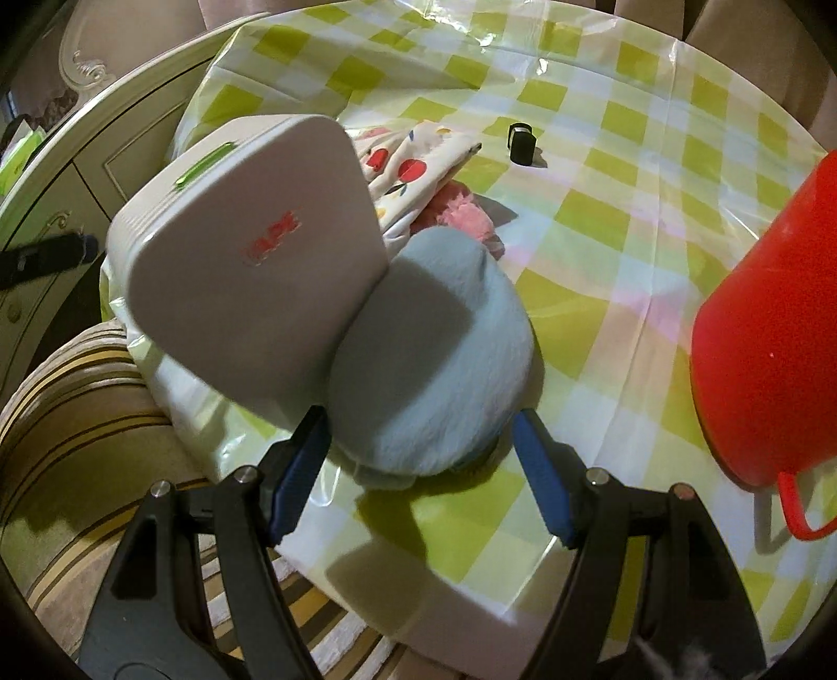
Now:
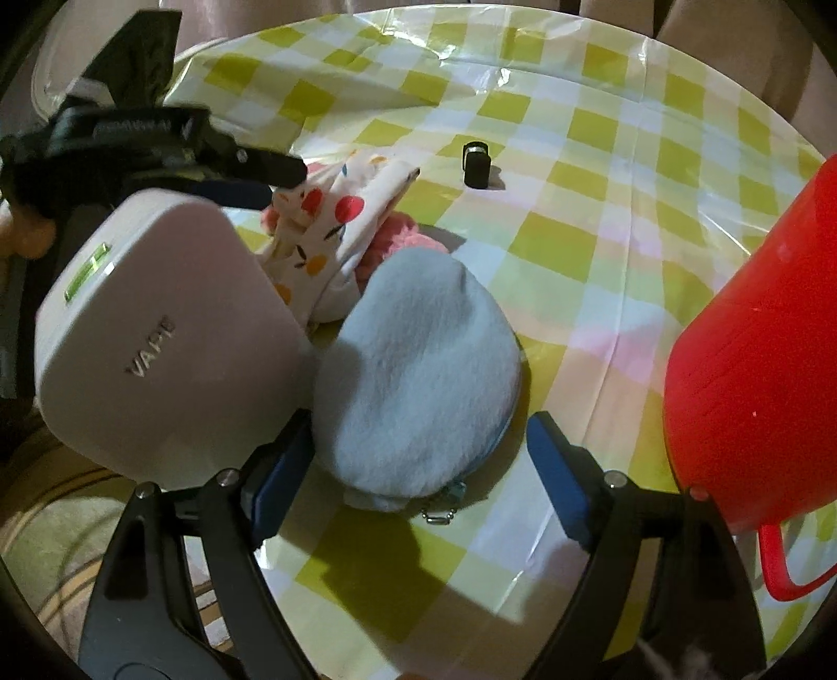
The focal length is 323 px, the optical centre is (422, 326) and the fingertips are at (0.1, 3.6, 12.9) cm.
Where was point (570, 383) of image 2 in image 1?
[613, 332]
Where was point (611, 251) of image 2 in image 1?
[642, 229]
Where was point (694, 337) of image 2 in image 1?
[715, 305]
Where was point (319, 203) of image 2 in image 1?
[384, 161]
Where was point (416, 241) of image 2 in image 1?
[467, 210]
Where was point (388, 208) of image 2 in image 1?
[449, 174]
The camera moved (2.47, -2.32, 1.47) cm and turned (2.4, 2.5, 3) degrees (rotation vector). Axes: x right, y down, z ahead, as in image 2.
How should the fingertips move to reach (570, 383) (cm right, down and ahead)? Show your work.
Match in image 1: (613, 332)
Lens distortion: too large to triangulate
Depth by eye ≈ 14.7 cm
Right of the camera ≈ 7.4 cm
Down from the camera ≈ 2.8 cm
From the fingertips = (right, down, depth) - fingertips = (7.4, 2.8, 14.7) - (0.1, 3.6, 12.9) = (7.3, -0.8, 1.8) cm
If I closed now, would that point be between the fingertips? no
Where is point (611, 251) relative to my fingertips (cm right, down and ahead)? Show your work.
Match in image 1: (642, 229)
Lens distortion: too large to triangulate
Depth by eye ≈ 19.9 cm
Right of the camera ≈ 13.5 cm
Down from the camera ≈ -5.3 cm
From the fingertips = (right, down, depth) - fingertips = (13.5, -5.3, 19.9) - (0.1, 3.6, 12.9) = (13.4, -8.9, 7.0) cm
If I closed now, would that point be between the fingertips? no
